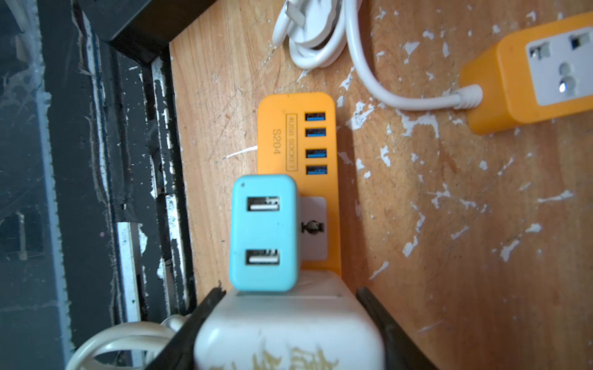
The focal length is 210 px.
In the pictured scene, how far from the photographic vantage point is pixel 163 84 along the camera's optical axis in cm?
17.8

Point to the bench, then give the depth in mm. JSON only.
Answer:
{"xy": [449, 208], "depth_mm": 150}

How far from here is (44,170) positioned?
7.47 inches

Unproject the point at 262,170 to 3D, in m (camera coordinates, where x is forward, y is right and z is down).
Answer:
(0.132, -0.018, -0.006)

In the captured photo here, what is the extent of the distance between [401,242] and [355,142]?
0.077 m

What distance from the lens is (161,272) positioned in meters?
0.179

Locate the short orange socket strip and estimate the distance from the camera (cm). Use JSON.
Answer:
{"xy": [279, 134], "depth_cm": 13.4}

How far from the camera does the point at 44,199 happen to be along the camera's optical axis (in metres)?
0.190

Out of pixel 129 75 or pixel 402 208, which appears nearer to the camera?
pixel 402 208

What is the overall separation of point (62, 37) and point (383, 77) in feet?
0.925

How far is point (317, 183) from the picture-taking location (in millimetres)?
128

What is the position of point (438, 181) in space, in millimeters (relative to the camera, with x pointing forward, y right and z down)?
(151, 108, 0)

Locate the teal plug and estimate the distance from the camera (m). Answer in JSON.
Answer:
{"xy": [263, 234], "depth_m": 0.079}

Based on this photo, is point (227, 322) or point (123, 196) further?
point (123, 196)

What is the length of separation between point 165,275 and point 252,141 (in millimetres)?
131

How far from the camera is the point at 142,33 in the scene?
157 millimetres

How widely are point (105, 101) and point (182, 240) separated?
5.31 inches

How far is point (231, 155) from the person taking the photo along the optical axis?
0.170 m

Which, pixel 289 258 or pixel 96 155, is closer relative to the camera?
pixel 289 258

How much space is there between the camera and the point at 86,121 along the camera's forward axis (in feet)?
0.609
